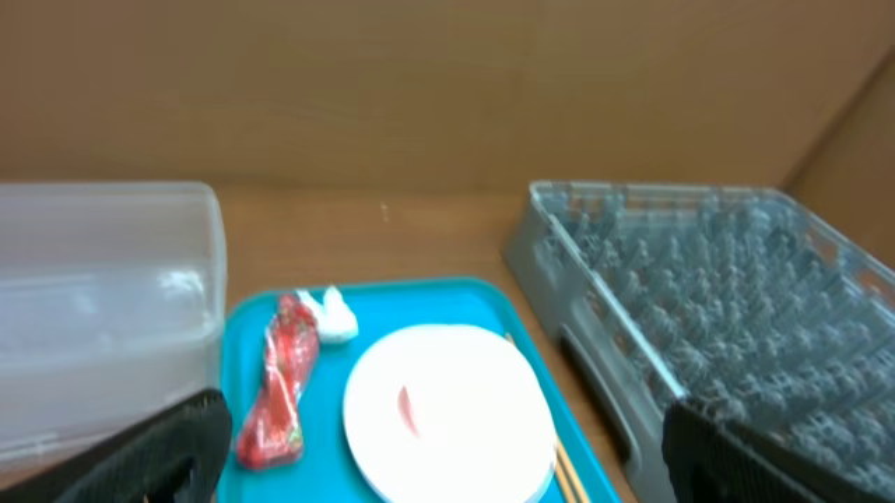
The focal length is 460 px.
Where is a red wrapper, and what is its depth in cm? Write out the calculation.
Location: (281, 384)
Edge pixels: (263, 468), (306, 306)
Apparent size = √((306 - 263)² + (468 - 306)²) = 168 px
Real size ≈ 13.2 cm
Depth = focal length × real size / apparent size = 460 × 13.2 / 168 = 36.1 cm
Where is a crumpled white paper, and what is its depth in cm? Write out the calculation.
Location: (333, 315)
Edge pixels: (316, 319), (347, 303)
Apparent size = √((347 - 316)² + (319 - 303)²) = 35 px
Real size ≈ 3.3 cm
Depth = focal length × real size / apparent size = 460 × 3.3 / 35 = 43.4 cm
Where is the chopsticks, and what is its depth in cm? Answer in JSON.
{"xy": [567, 472], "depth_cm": 40.1}
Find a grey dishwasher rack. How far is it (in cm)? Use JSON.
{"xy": [727, 308], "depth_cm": 59.8}
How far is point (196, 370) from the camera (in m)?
0.344
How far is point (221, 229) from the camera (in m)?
0.391
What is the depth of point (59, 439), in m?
0.329
